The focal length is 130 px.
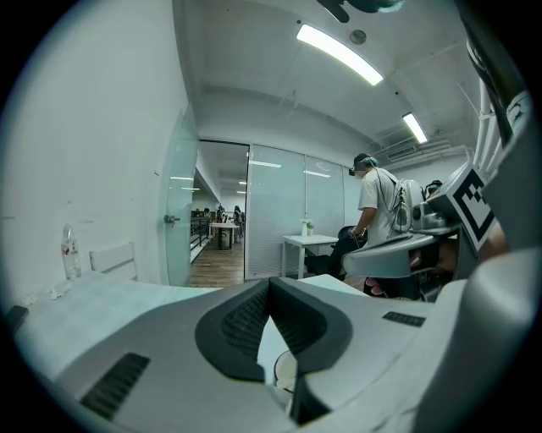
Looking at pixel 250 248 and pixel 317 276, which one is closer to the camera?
pixel 317 276

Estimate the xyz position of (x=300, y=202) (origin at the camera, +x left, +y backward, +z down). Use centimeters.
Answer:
(-53.4, -227.7, -23.5)

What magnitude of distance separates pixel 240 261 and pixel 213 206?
2379 millimetres

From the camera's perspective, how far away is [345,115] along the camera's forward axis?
2194mm

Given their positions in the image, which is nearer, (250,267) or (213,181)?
(250,267)

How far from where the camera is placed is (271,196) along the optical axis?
2.096 m

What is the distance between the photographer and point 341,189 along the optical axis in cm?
266.8

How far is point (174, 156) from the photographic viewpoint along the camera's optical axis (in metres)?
1.037

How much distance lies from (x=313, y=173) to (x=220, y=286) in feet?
8.376

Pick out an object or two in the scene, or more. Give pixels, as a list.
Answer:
- cup (284,372)

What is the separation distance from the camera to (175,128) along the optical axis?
3.374 feet

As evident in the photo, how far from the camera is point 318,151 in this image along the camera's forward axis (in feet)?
8.091

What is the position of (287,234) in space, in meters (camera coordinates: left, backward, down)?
(-0.288, -2.168, 0.330)

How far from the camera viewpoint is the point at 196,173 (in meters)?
2.754

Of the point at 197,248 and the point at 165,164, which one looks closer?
the point at 165,164

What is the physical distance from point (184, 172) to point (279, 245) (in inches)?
69.01

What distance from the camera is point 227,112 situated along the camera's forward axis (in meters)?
1.858

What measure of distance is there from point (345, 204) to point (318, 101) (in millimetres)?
2274
